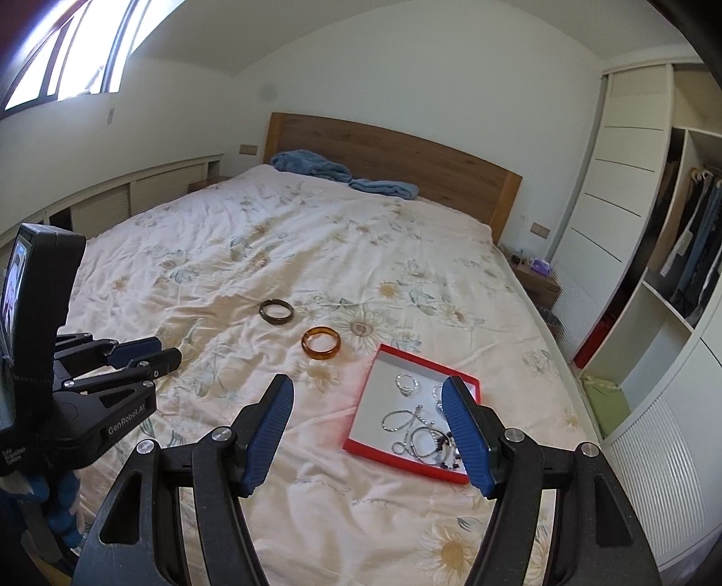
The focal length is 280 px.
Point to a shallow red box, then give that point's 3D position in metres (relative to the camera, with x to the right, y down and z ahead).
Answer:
(361, 400), at (-0.011, 0.151, 0.434)

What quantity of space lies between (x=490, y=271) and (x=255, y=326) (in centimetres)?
99.4

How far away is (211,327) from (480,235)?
57.29 inches

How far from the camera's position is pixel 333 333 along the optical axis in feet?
1.761

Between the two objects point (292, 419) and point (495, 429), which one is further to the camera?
point (292, 419)

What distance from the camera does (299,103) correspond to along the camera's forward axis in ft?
5.224

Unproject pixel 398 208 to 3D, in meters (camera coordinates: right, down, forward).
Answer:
(0.162, -0.528, 1.410)

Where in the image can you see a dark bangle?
[276,310]

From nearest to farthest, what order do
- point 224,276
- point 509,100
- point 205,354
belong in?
point 205,354, point 224,276, point 509,100

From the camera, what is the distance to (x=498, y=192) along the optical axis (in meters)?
1.690

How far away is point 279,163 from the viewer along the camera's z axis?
4.779ft

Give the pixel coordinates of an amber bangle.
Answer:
(321, 343)

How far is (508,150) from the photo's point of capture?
155.5 cm

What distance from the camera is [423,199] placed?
1.759 meters

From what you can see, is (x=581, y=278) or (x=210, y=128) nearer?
(x=581, y=278)

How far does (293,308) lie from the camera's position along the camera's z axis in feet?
1.940

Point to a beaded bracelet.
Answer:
(424,428)

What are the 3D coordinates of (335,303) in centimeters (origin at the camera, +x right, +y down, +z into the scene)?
(-7.5, -0.9, 63.7)

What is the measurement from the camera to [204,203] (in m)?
1.038

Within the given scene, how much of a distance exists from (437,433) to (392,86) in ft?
6.627

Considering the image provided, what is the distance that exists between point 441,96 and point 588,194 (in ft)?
4.096
